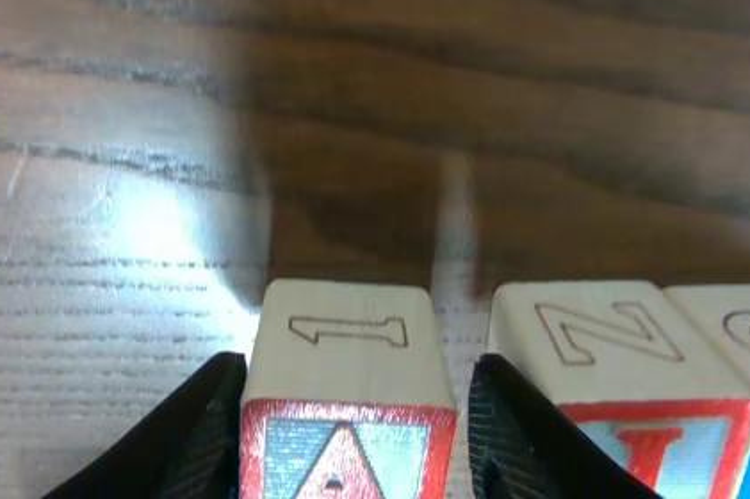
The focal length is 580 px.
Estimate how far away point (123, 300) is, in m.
0.105
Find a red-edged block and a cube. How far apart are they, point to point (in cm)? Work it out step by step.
Red-edged block: at (378, 448), depth ≈ 7.9 cm
Cube: at (346, 394), depth ≈ 7.8 cm
Offset across the image ≈ 0.9 cm
Depth offset = 7.9 − 7.8 = 0.1 cm
Distance = √(offset across the image² + depth offset²) = √(0.9² + 0.1²) = 0.9 cm
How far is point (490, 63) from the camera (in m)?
0.091
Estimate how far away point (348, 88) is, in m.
0.092
